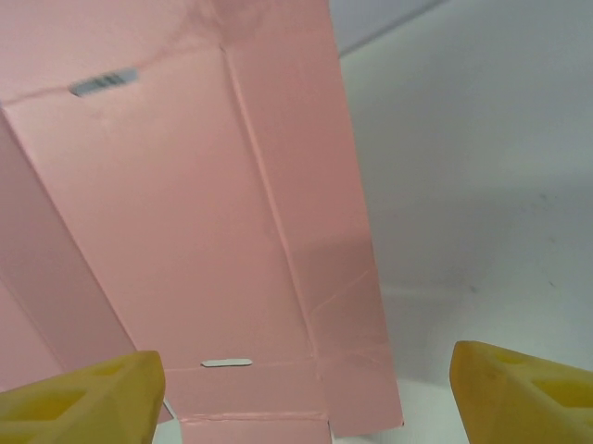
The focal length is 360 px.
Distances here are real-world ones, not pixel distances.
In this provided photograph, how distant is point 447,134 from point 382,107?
100mm

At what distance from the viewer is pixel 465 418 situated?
88 mm

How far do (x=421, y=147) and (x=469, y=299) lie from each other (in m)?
0.146

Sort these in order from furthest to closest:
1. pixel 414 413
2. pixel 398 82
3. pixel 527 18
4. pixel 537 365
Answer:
pixel 398 82 > pixel 527 18 > pixel 414 413 > pixel 537 365

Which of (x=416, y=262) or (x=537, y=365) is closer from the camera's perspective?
(x=537, y=365)

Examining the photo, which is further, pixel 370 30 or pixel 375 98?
pixel 370 30

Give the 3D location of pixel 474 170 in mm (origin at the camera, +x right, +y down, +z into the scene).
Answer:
(132, -38, 270)

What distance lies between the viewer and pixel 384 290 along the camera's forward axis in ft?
0.910

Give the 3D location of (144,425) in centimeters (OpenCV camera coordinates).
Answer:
(-3.6, 4.8, 8.4)

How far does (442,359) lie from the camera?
224 mm

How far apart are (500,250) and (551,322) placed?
52mm

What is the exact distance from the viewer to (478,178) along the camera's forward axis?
26.5 centimetres

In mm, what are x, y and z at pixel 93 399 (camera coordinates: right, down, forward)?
(-39, 34, 68)

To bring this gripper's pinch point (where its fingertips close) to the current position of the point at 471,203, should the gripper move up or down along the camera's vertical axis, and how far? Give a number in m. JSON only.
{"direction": "up", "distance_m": 0.049}

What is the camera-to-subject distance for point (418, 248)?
27.4 cm

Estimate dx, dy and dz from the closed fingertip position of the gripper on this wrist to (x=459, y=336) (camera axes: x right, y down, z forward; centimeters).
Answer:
(9.9, 3.6, 13.0)

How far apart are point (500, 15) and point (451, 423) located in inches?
13.35

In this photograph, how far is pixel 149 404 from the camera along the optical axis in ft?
0.285

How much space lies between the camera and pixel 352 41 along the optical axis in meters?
0.501

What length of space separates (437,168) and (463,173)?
0.079 ft

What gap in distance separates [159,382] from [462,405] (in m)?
0.077

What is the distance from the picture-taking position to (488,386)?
0.250ft

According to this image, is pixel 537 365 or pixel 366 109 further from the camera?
pixel 366 109

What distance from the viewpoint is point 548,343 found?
0.190m

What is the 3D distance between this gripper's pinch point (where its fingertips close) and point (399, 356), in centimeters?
17.5

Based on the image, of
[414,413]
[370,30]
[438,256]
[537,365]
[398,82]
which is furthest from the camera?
[370,30]

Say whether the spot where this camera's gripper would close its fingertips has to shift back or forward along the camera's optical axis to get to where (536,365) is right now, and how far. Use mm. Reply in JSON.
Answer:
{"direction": "back", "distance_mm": 18}
